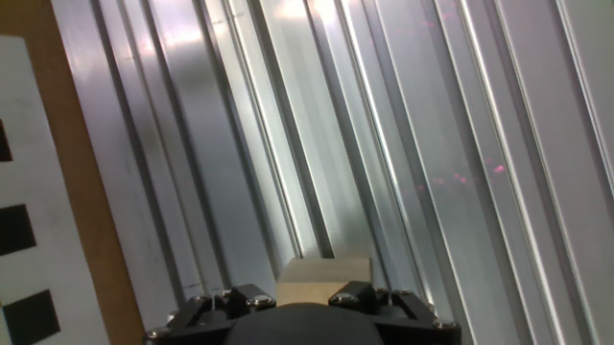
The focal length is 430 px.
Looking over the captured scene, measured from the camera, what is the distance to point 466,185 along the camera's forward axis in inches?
12.14

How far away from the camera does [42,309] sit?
0.283 metres

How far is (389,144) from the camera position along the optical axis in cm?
31.4

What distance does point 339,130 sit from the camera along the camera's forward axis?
31.8 centimetres

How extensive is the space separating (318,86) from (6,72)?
0.218m

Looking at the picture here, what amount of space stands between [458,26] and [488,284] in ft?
0.601

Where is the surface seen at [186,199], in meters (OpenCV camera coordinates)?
(-0.095, 0.024, 0.334)

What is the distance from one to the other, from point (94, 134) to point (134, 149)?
0.035m

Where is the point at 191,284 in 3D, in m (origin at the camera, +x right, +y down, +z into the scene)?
(-0.092, 0.090, 0.336)

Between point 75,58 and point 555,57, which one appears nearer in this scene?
point 555,57

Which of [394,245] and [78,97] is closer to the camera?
[394,245]

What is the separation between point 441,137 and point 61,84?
288 mm

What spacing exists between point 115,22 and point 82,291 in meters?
0.202

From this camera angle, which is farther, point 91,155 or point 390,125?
point 91,155

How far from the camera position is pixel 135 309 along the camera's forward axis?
340mm

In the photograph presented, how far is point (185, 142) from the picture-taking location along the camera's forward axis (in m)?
0.333

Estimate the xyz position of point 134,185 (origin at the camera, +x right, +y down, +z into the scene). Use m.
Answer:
(-0.136, 0.013, 0.339)

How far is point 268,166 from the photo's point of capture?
1.068 feet

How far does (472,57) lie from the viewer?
304 millimetres

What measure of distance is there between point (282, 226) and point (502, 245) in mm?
158

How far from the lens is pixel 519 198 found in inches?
11.99
